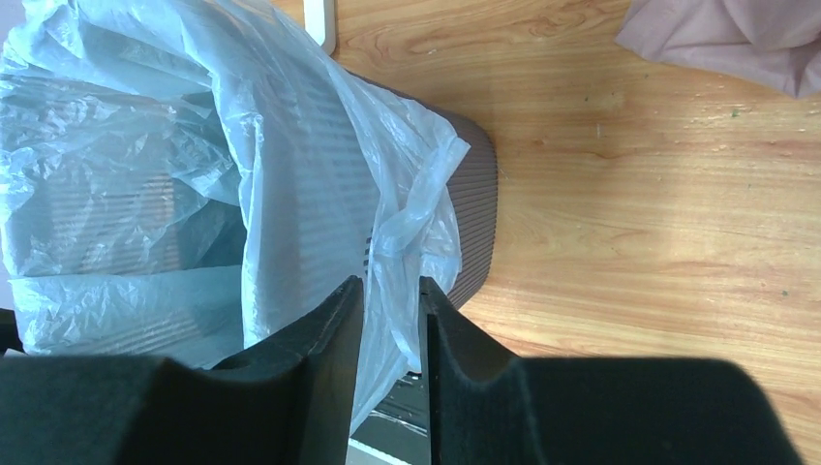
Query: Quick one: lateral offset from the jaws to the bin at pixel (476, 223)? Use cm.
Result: It's 6.5 centimeters to the right.
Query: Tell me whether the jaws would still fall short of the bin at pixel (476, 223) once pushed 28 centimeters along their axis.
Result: no
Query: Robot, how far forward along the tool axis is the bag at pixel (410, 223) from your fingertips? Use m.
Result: 0.039 meters.
